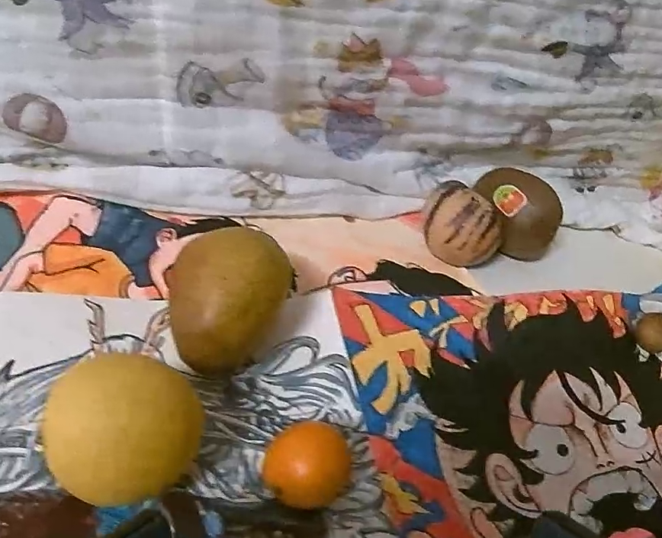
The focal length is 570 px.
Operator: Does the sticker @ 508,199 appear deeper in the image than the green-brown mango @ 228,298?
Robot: yep
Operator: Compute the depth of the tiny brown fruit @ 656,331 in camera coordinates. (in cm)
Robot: 31.7 centimetres
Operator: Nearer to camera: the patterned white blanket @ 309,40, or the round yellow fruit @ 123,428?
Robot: the round yellow fruit
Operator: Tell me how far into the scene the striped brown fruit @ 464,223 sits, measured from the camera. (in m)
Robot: 0.329 metres
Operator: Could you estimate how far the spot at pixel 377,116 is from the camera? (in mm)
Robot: 333 millimetres
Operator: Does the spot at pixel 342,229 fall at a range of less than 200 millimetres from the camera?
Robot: nope
